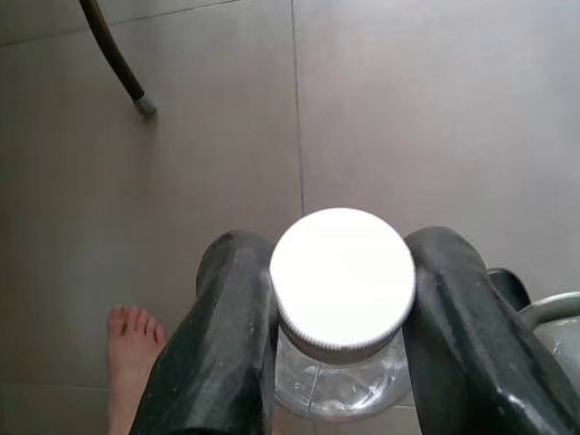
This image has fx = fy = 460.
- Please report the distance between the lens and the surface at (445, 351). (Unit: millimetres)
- 66 mm.
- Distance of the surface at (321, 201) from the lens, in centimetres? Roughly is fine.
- 64 cm.
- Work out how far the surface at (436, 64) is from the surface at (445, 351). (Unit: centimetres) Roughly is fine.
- 60 cm.
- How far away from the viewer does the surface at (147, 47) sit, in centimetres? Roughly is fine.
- 70 cm.
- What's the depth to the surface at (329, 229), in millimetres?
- 89 mm.
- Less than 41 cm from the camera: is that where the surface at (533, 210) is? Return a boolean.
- False
